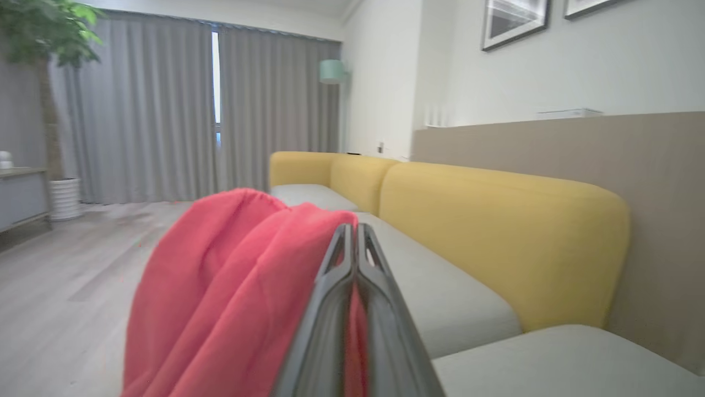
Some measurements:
Query: How do point column 623, row 344 and point column 85, row 157 compare, which is closer to the camera?
Result: point column 623, row 344
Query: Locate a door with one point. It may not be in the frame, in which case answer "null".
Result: null
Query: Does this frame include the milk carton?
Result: no
Query: Estimate depth: point column 334, row 24. [m]
Result: 3.27 m
Query: Please give distance of the yellow backrest near column 495, row 231 from point column 287, row 148. [m]
It may not be in the frame, in which case answer "null".
Result: 3.04 m
